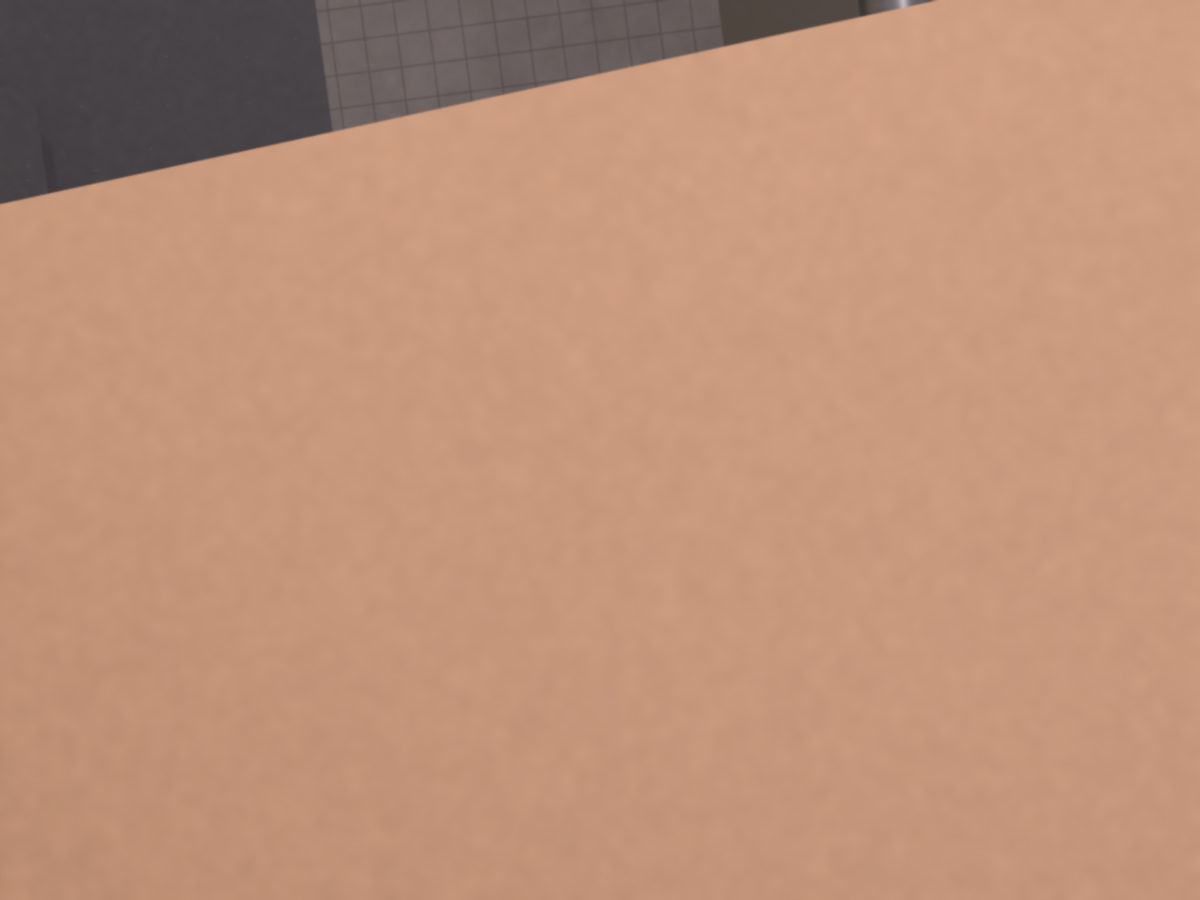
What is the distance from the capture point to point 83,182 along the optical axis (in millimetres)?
1491

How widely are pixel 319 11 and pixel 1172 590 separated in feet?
11.294

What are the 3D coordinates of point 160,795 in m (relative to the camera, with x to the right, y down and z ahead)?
(-0.147, 0.116, 0.802)

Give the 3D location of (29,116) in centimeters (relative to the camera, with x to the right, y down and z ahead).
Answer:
(-34.0, -19.9, 142.9)

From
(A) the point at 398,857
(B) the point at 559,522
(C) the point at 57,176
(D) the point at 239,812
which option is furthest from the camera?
(C) the point at 57,176

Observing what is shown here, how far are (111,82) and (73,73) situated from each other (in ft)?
0.099

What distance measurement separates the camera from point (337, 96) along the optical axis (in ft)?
12.643

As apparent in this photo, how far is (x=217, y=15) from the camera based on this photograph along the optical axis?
1588mm

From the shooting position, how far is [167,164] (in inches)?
60.87

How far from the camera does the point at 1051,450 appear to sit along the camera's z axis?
54.9 cm

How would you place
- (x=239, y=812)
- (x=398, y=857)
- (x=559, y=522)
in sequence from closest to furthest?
(x=559, y=522) → (x=398, y=857) → (x=239, y=812)

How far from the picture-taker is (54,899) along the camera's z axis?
33.64 inches

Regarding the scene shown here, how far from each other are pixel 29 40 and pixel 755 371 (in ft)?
3.189

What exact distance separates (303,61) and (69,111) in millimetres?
213

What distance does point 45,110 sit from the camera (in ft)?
4.828

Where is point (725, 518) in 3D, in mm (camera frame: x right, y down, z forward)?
(32, 18, 618)

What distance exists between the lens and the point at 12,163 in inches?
55.77

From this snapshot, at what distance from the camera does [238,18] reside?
1.603 metres

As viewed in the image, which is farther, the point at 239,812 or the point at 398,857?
the point at 239,812

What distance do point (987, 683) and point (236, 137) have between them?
1.110 m

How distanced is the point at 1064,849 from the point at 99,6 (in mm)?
1105

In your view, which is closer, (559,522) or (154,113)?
(559,522)
